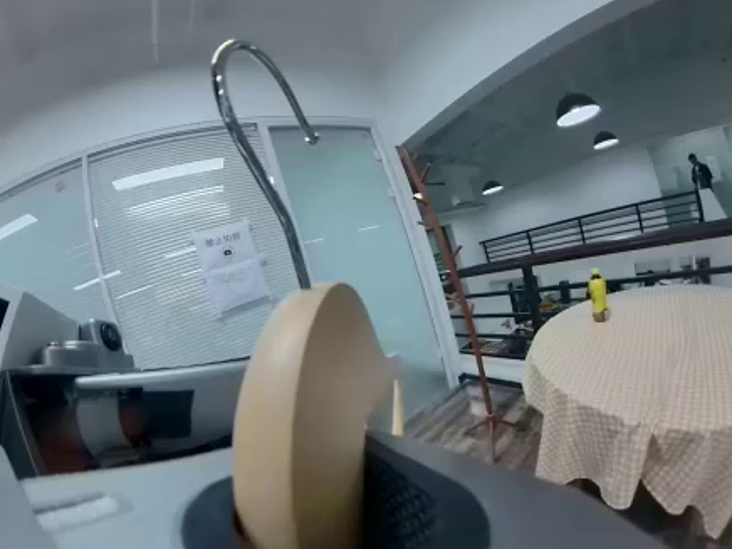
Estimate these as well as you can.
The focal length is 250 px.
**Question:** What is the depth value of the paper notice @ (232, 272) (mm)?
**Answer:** 1406 mm from the camera.

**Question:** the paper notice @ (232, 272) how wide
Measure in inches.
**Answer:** It's about 13.6 in across.

